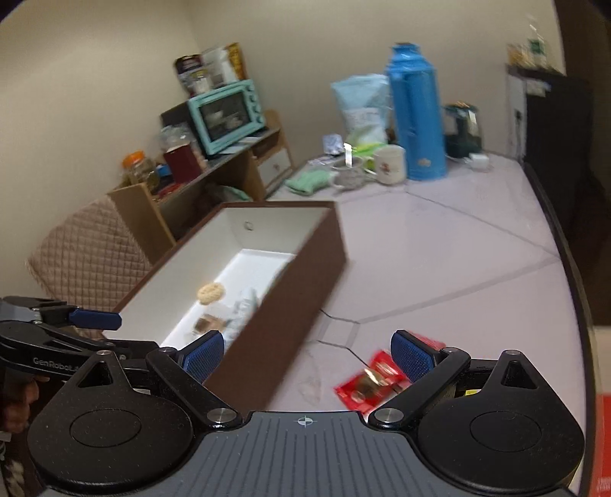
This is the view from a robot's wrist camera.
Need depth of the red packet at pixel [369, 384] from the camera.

11.6 in

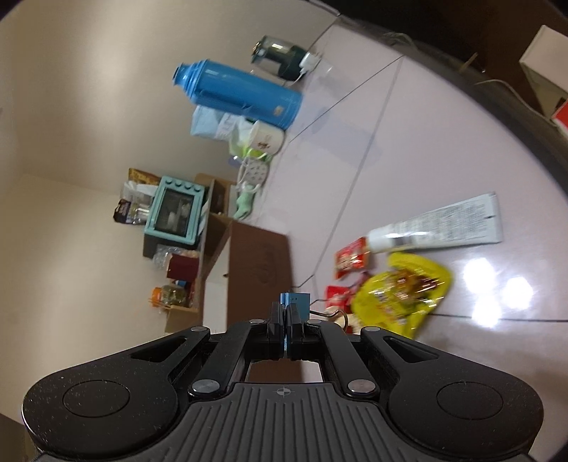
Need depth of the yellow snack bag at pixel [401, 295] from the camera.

9.3 in

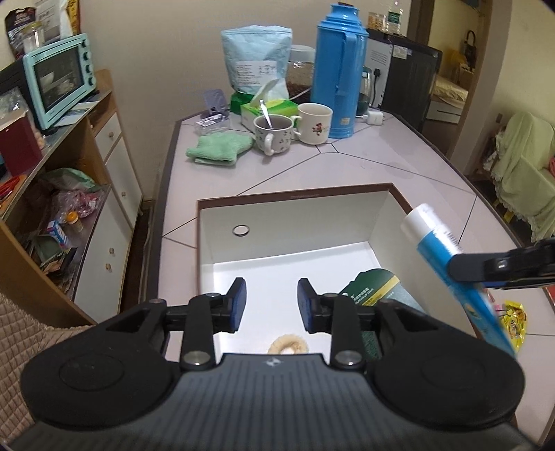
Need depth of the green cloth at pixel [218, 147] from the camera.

21.0 in

